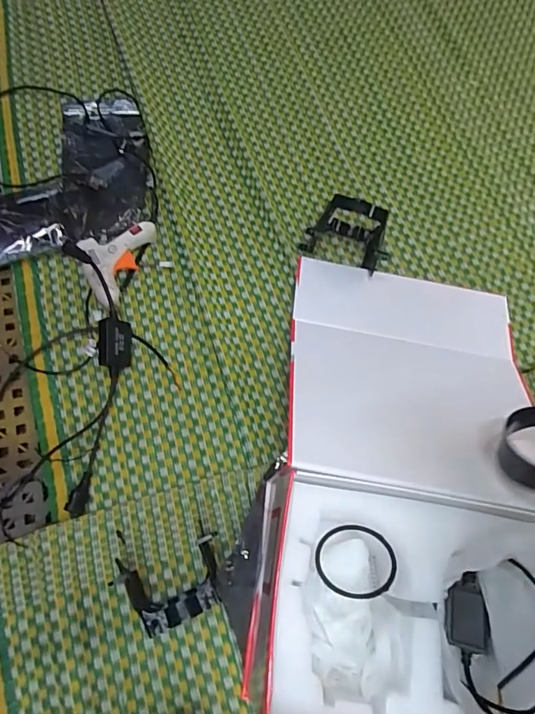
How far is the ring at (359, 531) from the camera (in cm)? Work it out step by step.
Opposite edges: (314, 562), (397, 562)
Physical span ≈ 8.4 cm
Span in pixels = 397 − 314 = 83 px
Focal length ≈ 460 px
Distance = focal length × physical span / span in pixels = 460 × 8.4 / 83 = 46.6 cm
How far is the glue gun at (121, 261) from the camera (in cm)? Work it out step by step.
Opposite edges: (81, 264), (154, 242)
Physical span ≈ 10.0 cm
Span in pixels = √((154 − 81)² + (264 − 242)²) = 76 px
Distance = focal length × physical span / span in pixels = 460 × 10.0 / 76 = 60.5 cm
